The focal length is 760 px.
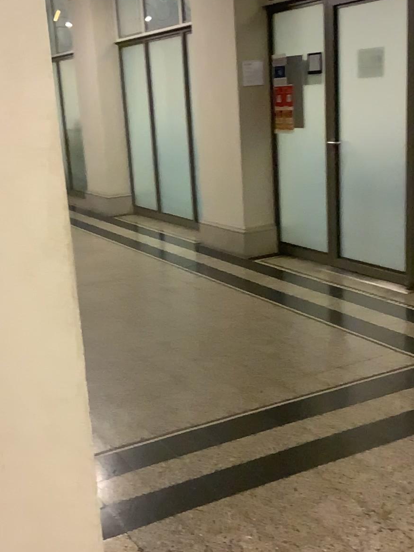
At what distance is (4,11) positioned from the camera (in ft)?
4.46

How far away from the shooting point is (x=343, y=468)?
304 cm

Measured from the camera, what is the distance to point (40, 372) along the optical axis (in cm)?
151

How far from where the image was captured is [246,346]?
15.0 feet

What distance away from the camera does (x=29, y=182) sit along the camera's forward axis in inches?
56.6

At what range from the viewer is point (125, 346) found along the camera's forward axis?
467 centimetres

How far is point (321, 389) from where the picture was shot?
3.85 meters

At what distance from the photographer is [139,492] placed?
294cm

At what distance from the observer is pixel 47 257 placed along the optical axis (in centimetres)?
148

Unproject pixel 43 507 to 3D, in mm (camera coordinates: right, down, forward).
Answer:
(-339, 480, 1575)

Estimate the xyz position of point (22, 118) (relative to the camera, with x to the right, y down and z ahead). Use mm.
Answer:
(-345, -293, 1411)

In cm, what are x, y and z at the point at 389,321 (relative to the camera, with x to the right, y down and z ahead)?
(115, 29, 481)
